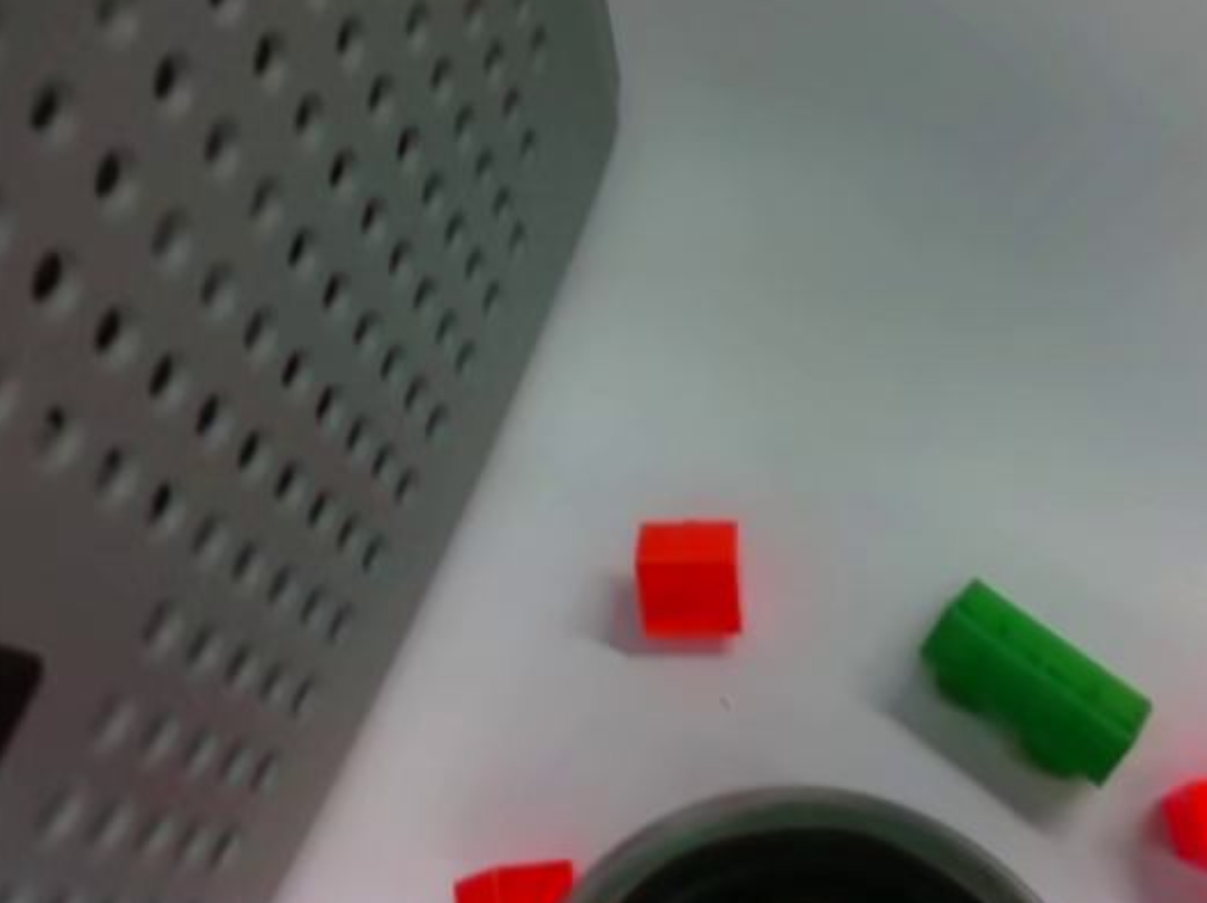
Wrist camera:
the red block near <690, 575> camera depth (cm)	21
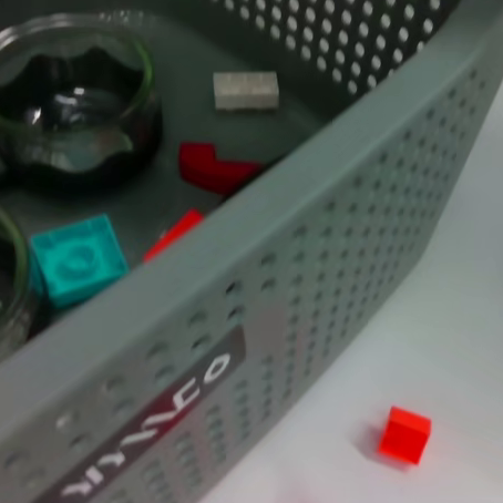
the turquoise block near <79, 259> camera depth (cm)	28
